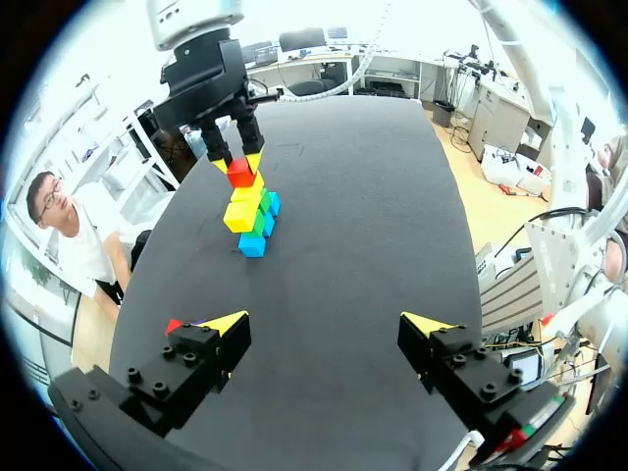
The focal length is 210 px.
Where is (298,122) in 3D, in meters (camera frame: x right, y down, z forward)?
(-0.075, -0.356, 0.550)

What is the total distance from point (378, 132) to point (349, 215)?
288 millimetres

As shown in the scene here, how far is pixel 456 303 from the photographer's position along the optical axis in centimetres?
23.4

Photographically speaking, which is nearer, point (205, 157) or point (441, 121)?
point (205, 157)

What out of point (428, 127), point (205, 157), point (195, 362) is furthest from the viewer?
point (205, 157)

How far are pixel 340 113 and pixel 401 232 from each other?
1.513 ft

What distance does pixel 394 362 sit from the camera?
20.9 cm

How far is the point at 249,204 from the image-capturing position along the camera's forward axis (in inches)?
10.28

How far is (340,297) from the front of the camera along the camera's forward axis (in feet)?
0.868

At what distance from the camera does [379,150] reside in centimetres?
42.4

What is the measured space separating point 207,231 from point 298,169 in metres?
0.226

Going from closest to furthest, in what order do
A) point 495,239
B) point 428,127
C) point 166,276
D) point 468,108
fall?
point 166,276, point 428,127, point 495,239, point 468,108

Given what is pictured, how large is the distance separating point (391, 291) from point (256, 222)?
20.7 cm

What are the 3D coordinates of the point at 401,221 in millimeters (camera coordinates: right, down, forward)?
(127, -30, 317)

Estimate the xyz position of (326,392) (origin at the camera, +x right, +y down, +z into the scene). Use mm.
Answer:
(3, 183, 199)

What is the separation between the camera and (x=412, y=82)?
202.6cm

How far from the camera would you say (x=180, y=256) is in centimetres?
33.2

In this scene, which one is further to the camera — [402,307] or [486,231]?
[486,231]

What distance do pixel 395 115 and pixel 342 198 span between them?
0.400m

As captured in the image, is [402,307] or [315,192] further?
[315,192]

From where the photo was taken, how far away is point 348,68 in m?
1.684

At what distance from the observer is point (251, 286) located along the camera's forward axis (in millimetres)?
287

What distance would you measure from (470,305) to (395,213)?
0.191 metres
